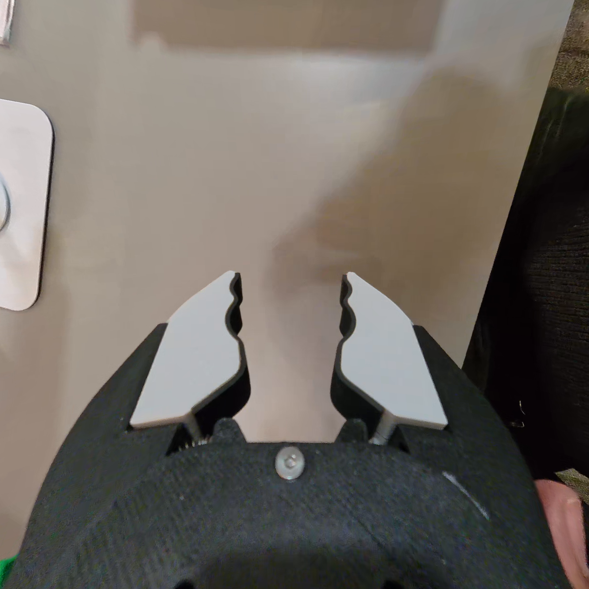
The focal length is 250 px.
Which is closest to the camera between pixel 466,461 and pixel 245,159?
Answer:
pixel 466,461
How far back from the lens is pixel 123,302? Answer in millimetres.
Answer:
279
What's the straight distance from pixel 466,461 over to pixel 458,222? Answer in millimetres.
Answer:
236
